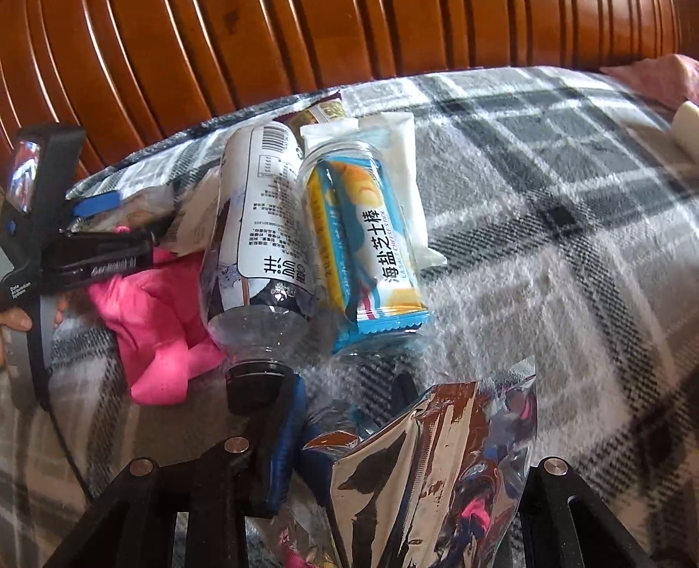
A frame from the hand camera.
(1) How much is the distance from the ribbed wooden headboard located at [305, 39] to the pink cloth located at [153, 318] in centimeters? Reply in plain English.
Solution: The distance is about 37.0 cm.
(2) Given the blue snack bar located at [367, 258] and the pink cloth located at [153, 318], return the one closer to the camera. Reply in plain English.
Solution: The blue snack bar is nearer.
(3) Of the white wipes pack located at [406, 174] and the point at [575, 356], which has the smaller depth? Reply in plain English.
Solution: The point at [575, 356] is closer to the camera.
(4) Find the distance between the ribbed wooden headboard located at [305, 39] and the camera. I need it in centimeters. Reply in plain English.
Solution: About 31.5 cm from the camera.
(5) Seen from the camera, which is farther off, the shiny foil snack bag located at [437, 471] or the plastic bottle located at [258, 249]? Reply in plain English.
Solution: It would be the plastic bottle.
(6) i need the depth for the point at [181, 378]
I need it in centimeters. Reply in plain English.
Solution: 14.6 cm.
(7) I need to know which of the point at [265, 118] and the point at [432, 280] is farther from the camera. Reply in plain English.
Solution: The point at [265, 118], it's more distant.
